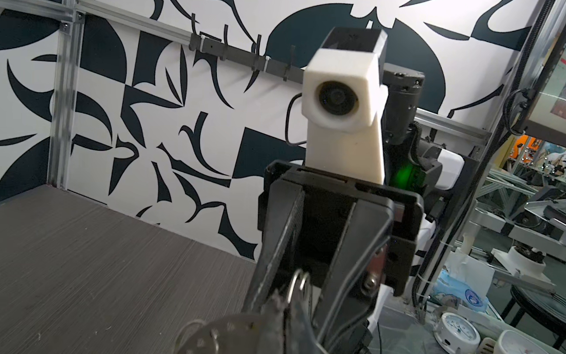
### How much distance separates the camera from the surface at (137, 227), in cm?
roughly 73.8cm

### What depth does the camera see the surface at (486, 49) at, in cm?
roughly 61.9cm

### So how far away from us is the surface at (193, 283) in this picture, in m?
roughly 0.633m

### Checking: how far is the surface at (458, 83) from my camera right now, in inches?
roughly 25.4in

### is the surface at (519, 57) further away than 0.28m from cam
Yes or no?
yes

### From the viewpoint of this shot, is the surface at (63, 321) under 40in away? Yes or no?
yes

